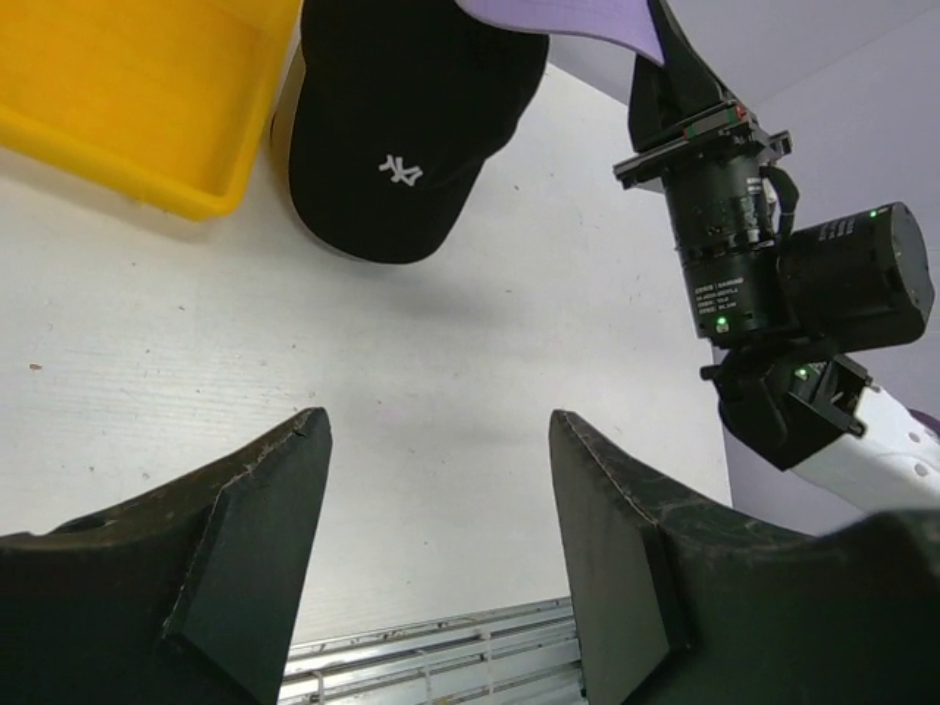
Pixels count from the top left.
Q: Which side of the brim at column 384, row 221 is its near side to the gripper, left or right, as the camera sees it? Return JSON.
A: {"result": "right"}
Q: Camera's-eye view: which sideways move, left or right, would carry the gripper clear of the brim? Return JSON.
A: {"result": "right"}
